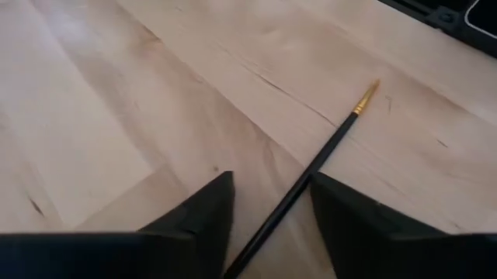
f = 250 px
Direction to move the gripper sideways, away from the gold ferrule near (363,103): left.
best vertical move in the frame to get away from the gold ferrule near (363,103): down
